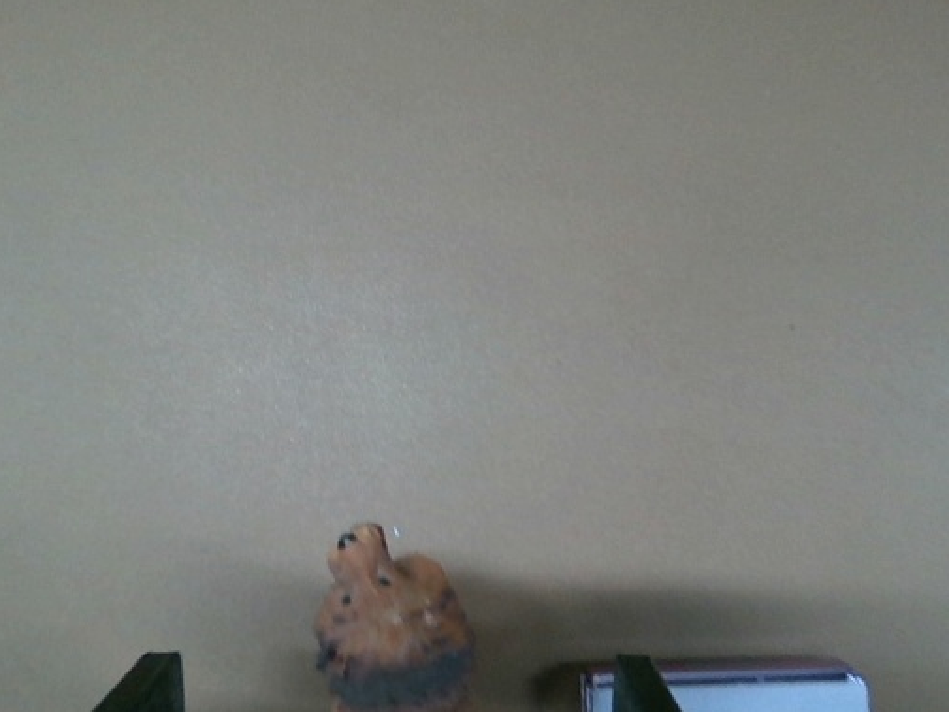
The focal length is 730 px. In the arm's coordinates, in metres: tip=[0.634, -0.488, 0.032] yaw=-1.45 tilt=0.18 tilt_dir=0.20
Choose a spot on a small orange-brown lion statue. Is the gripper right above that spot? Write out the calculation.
Small orange-brown lion statue: pixel (390, 690)
Where the gripper would land: (400, 672)
Gap right in the picture ≈ 0.000 m
Gap up in the picture ≈ 0.004 m
Picture right, in the arm's axes = (cos(yaw), sin(yaw)) = (cos(-1.45), sin(-1.45)) = (0.121, -0.993)
Picture up, in the arm's axes = (-sin(yaw), cos(yaw)) = (0.993, 0.121)
Move = gap right * picture right + gap up * picture up = 0.000 * (0.121, -0.993) + 0.004 * (0.993, 0.121) = (0.004, 0.000) m
New position = tip + move = (0.634, -0.488) + (0.004, 0.000) = (0.638, -0.488) m
Distance to move = sqrt(0.004^2 + 0.000^2) = 0.004 m
Lined up (within 0.02 m)? 0.004 < 0.02, so yes
